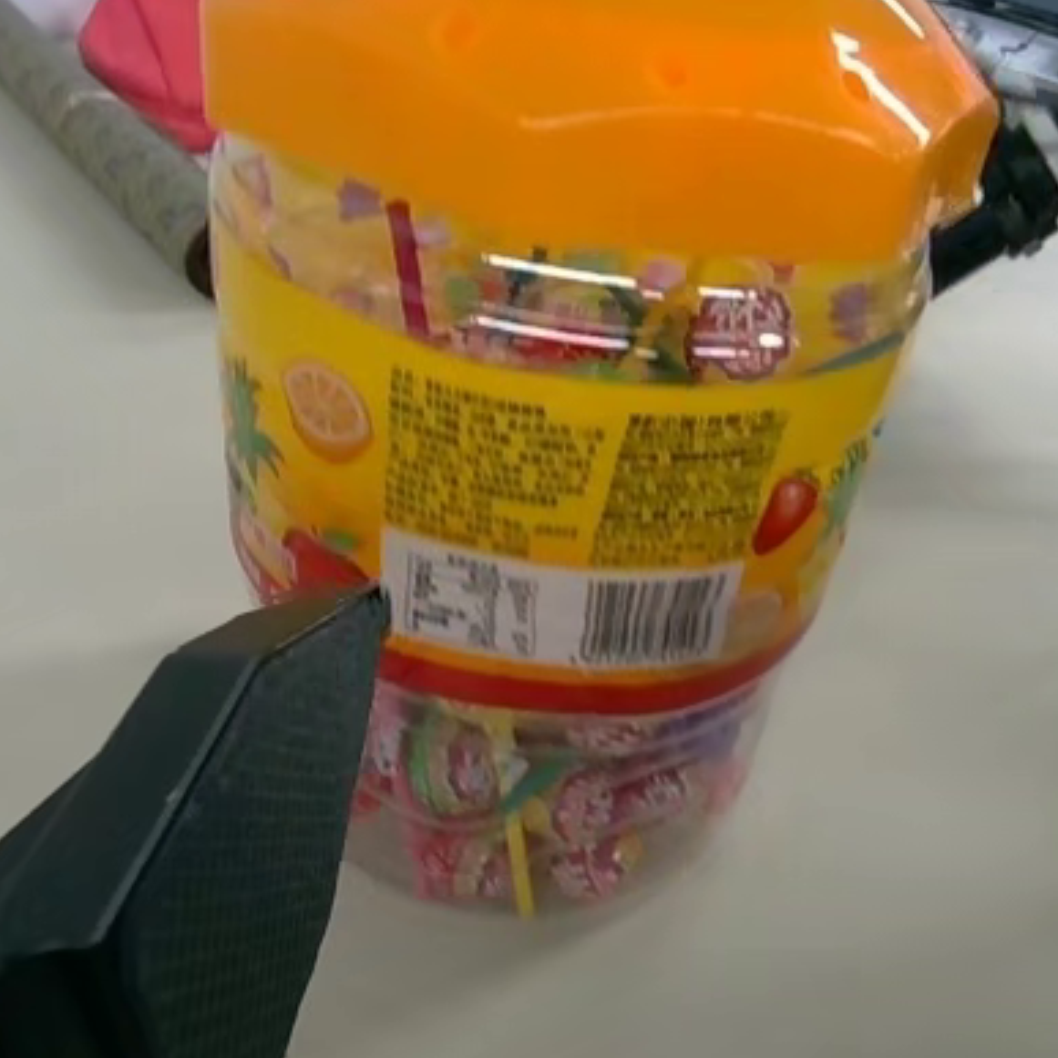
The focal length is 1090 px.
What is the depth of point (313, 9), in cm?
13.8
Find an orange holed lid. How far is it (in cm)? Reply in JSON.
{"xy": [665, 75], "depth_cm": 13.1}
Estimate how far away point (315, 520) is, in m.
0.175
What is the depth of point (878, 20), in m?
0.146
